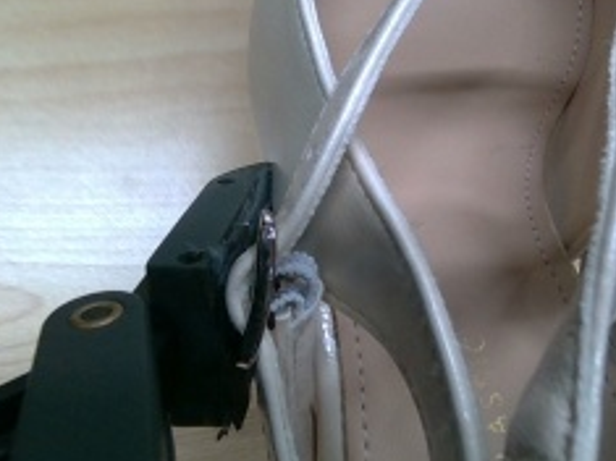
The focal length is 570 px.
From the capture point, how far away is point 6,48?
17.2 centimetres

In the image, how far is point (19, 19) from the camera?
6.86 inches

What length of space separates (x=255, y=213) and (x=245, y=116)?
0.100 m

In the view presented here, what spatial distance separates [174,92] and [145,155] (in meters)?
0.022

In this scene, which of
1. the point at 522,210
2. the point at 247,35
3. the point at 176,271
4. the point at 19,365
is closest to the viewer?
the point at 176,271

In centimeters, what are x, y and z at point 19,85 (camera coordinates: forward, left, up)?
(17.1, 8.2, 4.2)

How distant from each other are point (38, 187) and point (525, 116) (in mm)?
134

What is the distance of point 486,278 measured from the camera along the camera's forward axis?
123mm

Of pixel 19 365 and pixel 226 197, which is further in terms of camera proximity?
pixel 19 365

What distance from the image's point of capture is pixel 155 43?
181 mm

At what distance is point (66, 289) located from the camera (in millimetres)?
165

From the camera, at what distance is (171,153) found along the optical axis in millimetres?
177

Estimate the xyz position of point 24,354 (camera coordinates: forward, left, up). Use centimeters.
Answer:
(16.1, 7.4, -3.2)

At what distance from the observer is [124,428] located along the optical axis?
0.055 meters

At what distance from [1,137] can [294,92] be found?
113mm

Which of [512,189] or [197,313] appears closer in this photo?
[197,313]

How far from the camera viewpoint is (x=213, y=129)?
180 millimetres

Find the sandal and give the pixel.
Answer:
(475, 132)
